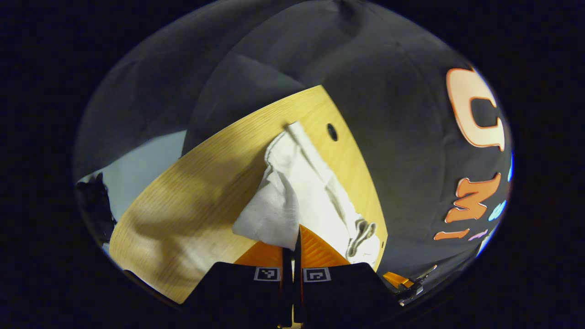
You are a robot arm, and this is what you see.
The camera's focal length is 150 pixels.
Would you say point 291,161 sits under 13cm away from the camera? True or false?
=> false
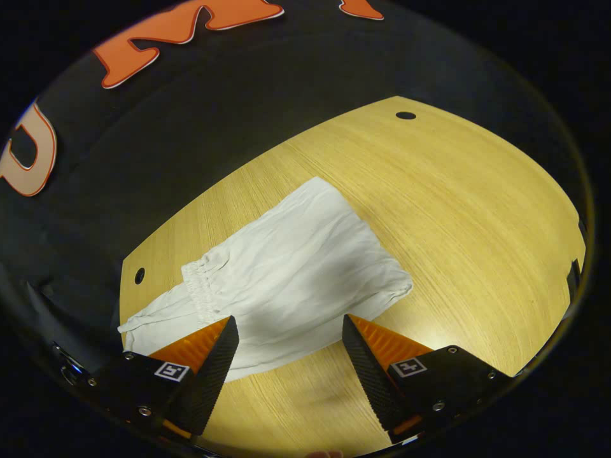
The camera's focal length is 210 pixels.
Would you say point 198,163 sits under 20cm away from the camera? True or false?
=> false
